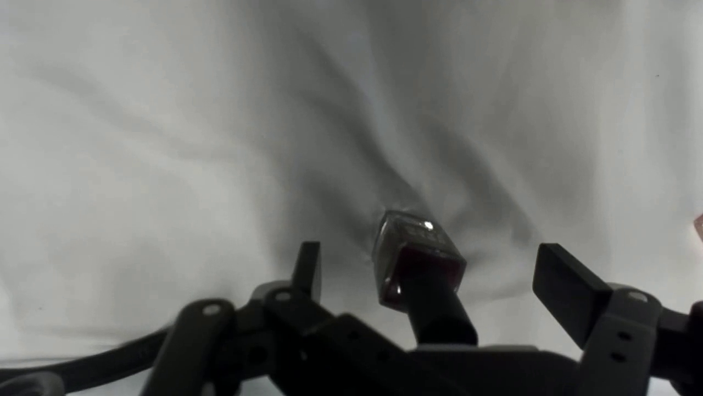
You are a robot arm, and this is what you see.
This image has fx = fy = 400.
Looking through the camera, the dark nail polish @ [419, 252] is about 15.0 cm away.
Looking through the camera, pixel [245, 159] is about 17.7 cm away.
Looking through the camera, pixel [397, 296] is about 15.1 cm away.
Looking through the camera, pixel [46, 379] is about 19.5 cm away.
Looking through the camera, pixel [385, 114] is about 17.3 cm away.
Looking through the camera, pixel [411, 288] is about 14.0 cm away.
